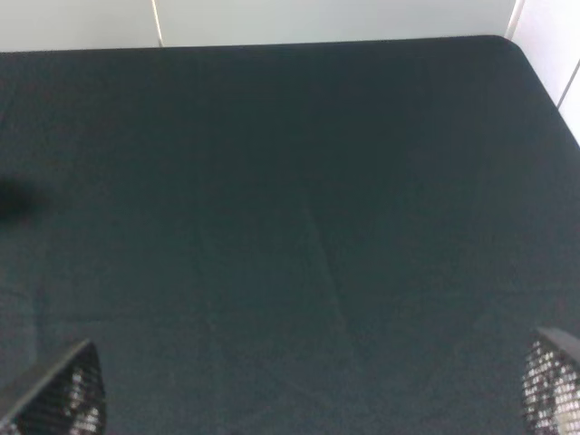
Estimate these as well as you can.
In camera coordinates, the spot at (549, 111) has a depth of 60 centimeters.
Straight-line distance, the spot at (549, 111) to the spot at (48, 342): 53 centimeters.
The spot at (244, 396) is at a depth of 38 centimeters.
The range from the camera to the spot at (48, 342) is 40 centimeters.
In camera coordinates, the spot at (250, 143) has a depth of 54 centimeters.
